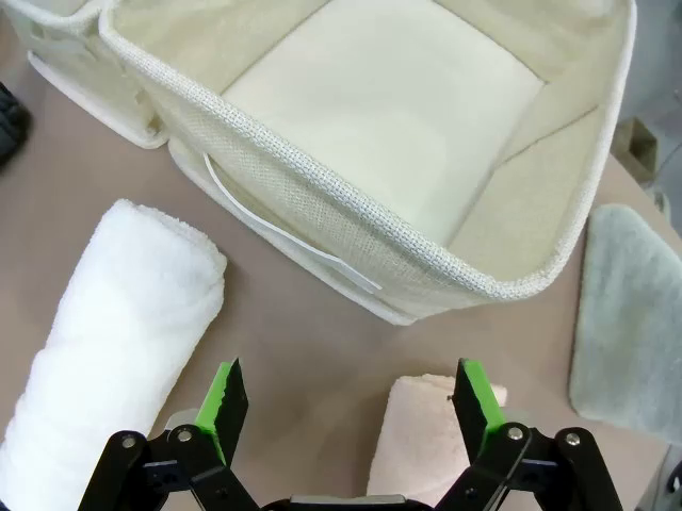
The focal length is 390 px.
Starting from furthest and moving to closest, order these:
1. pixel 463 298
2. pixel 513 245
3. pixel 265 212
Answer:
pixel 265 212 → pixel 513 245 → pixel 463 298

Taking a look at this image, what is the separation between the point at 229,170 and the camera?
167mm

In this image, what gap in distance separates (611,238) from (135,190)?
0.364 m

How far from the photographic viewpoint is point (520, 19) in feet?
0.829

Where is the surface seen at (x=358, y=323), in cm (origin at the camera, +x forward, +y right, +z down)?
(25.4, 1.2, 3.8)

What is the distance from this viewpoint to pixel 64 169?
24.3 centimetres

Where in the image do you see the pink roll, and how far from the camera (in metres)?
[426,437], 0.188 metres

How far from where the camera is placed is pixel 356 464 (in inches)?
9.37

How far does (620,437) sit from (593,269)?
0.165m

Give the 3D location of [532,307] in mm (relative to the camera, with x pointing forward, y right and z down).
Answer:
(272, 147, 32)

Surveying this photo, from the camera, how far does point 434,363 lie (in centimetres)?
25.6

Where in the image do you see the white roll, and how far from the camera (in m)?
(118, 320), 0.166 m

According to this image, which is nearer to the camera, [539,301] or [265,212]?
[265,212]

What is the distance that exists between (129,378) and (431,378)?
0.171 m

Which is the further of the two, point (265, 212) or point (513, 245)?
point (265, 212)

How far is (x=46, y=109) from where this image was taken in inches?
9.75

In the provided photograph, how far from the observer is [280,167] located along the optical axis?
0.123 m

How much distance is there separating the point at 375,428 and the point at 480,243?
13.8 centimetres

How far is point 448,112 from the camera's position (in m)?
0.285
